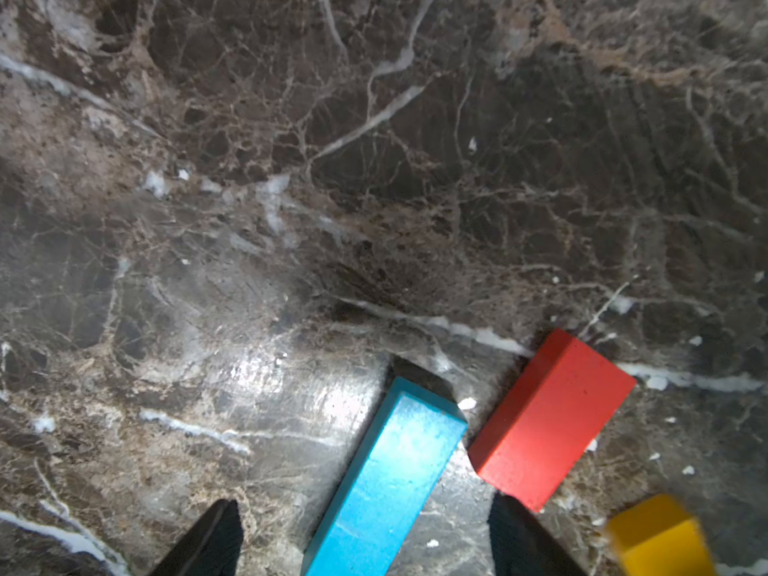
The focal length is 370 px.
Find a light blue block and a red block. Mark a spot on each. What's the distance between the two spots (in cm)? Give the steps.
Light blue block: pixel (418, 428), depth ≈ 13.8 cm
Red block: pixel (568, 393), depth ≈ 13.4 cm
Offset in the image plane ≈ 5.6 cm
Depth offset = 13.8 - 13.4 = 0.4 cm
Straight-line distance = √(offset in the image plane² + depth offset²) = √(5.6² + 0.4²) = 5.6 cm
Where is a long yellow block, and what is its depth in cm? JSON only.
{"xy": [656, 536], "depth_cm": 14.9}
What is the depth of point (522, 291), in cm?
14.3
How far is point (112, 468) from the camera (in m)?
0.157
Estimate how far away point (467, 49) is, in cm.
12.7
